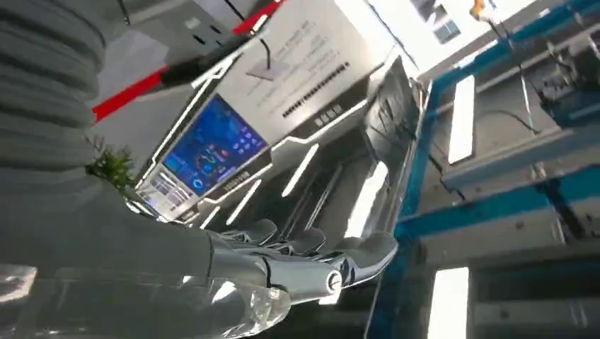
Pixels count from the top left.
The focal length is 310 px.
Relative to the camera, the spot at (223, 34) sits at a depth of 107.9 cm.
